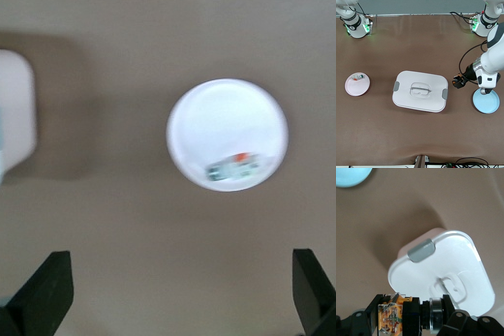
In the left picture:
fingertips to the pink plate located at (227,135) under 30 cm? no
